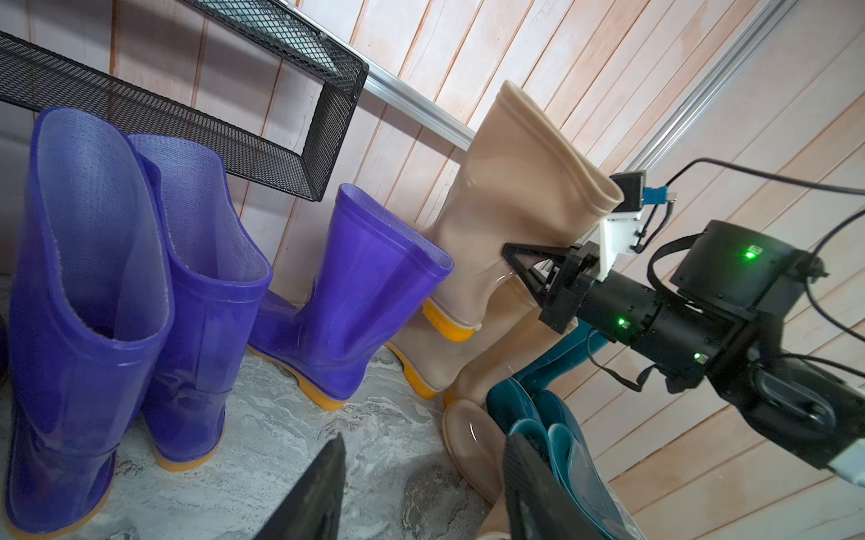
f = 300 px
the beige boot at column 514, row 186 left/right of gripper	Right.
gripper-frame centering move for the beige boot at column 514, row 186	Right: 8.8 centimetres / up: 2.8 centimetres.
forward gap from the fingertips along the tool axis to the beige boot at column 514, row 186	23.7 centimetres.
